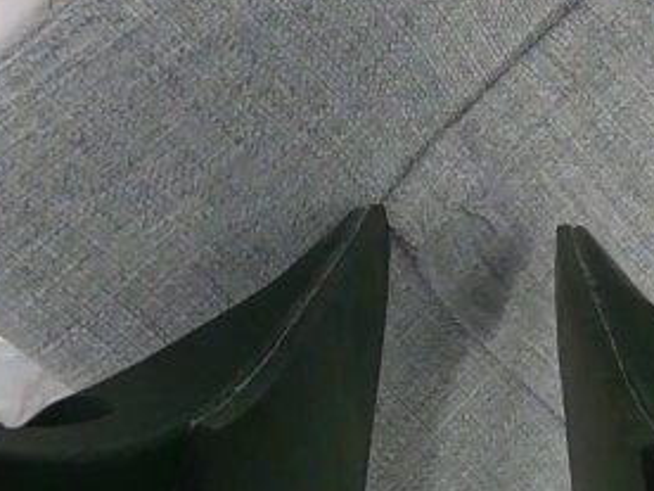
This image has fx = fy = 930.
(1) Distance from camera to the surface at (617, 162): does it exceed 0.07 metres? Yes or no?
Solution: Yes
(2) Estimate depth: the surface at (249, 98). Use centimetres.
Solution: Estimated at 14.6 centimetres.
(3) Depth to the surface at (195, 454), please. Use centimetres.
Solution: The surface at (195, 454) sits about 6.7 centimetres away.
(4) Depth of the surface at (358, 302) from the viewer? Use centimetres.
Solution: Estimated at 12.5 centimetres.
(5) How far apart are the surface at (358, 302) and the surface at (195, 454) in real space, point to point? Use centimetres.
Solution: Somewhere around 6.0 centimetres.
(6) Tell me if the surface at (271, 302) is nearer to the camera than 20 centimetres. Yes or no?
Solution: Yes
